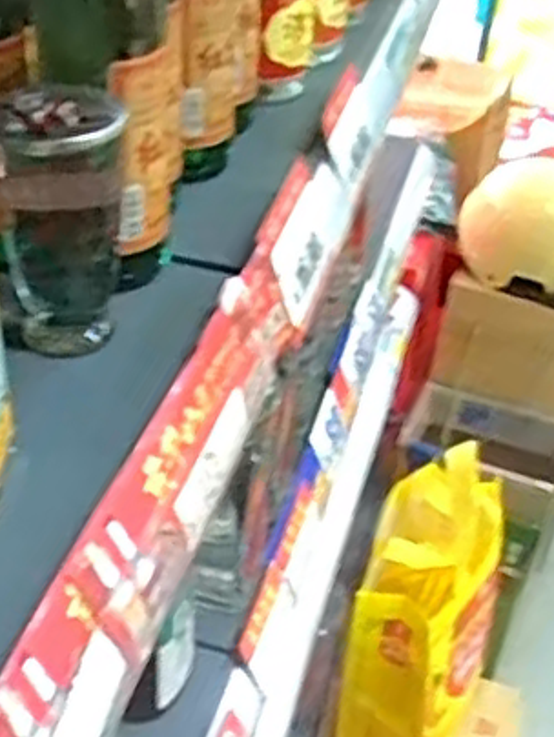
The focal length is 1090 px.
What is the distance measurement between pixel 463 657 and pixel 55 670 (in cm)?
106.0

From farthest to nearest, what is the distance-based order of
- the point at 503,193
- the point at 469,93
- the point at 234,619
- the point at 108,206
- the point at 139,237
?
the point at 469,93 > the point at 503,193 > the point at 234,619 > the point at 139,237 > the point at 108,206

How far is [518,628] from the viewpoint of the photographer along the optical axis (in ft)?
5.364

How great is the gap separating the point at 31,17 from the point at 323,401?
551 millimetres

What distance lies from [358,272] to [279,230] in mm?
579

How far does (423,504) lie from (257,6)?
0.767 m

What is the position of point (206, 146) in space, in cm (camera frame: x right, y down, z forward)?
(-4.3, -13.4, 65.9)

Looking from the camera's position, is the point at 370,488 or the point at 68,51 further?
the point at 370,488

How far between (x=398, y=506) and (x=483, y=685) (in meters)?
0.411

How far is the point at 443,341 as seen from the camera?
1667 mm

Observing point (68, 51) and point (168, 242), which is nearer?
point (68, 51)

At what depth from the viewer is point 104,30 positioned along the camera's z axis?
1.645 ft

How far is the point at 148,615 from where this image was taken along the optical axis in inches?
16.57

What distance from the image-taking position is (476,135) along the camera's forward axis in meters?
1.892

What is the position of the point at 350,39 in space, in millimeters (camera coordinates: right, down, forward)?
(55, -247, 828)

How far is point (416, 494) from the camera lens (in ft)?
4.358

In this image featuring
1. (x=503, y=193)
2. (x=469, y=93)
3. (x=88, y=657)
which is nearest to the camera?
(x=88, y=657)

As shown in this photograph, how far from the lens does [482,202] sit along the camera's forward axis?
1677 mm

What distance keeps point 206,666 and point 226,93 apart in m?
0.397

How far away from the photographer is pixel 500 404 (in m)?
1.716

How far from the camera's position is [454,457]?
1371 mm

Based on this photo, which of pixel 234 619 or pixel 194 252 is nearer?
pixel 194 252

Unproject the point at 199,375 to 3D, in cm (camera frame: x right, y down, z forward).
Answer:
(-3.5, 0.3, 49.1)
